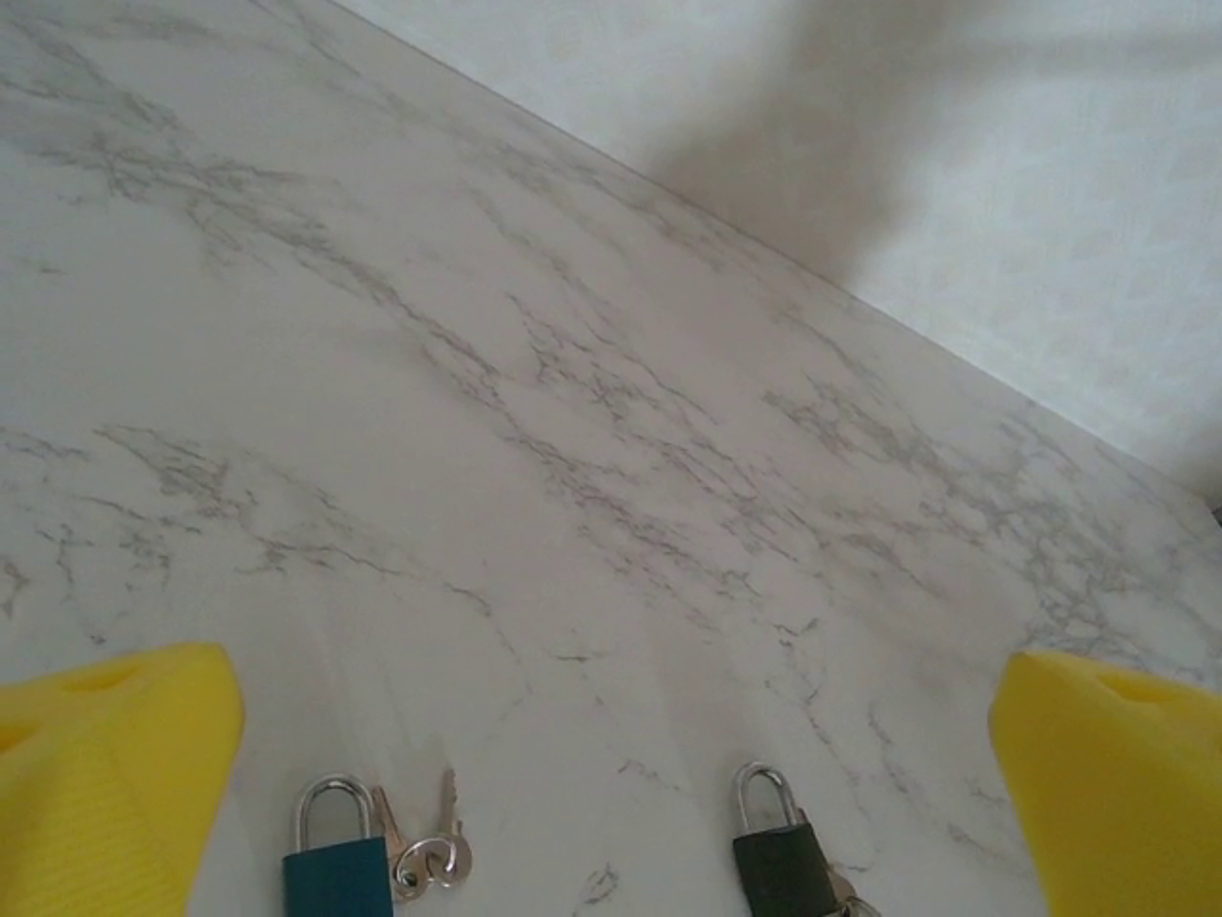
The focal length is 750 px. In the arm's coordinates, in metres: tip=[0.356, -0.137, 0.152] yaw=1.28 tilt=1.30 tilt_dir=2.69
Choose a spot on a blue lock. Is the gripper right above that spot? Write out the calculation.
Blue lock: at (338, 870)
Spot straight below the gripper: (342, 886)
Offset right in the image ≈ -0.002 m
Offset up in the image ≈ 0.004 m
Image right, in the arm's axes = (cos(yaw), sin(yaw)) = (cos(1.28), sin(1.28)) = (0.287, 0.958)
Image up, in the arm's axes = (-sin(yaw), cos(yaw)) = (-0.958, 0.287)
Move = offset right × image right + offset up × image up = -0.002 × (0.287, 0.958) + 0.004 × (-0.958, 0.287) = (-0.004, -0.001) m
Goal = tip + move = (0.356, -0.137) + (-0.004, -0.001) = (0.352, -0.138) m
Length of the move = √((-0.004)² + (-0.001)²) = 0.004 m
Lined up (within 0.02 m)? 0.004 < 0.02, so yes
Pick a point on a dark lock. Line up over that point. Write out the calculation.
Dark lock: at (783, 864)
Spot straight below the gripper: (342, 886)
Offset right in the image ≈ 0.138 m
Offset up in the image ≈ 0.023 m
Image right, in the arm's axes = (cos(yaw), sin(yaw)) = (cos(1.28), sin(1.28)) = (0.287, 0.958)
Image up, in the arm's axes = (-sin(yaw), cos(yaw)) = (-0.958, 0.287)
Move = offset right × image right + offset up × image up = 0.138 × (0.287, 0.958) + 0.023 × (-0.958, 0.287) = (0.018, 0.139) m
Goal = tip + move = (0.356, -0.137) + (0.018, 0.139) = (0.374, 0.002) m
Length of the move = √(0.018² + 0.139²) = 0.140 m
Lined up already (within 0.02 m)? 0.140 ≥ 0.02, so no
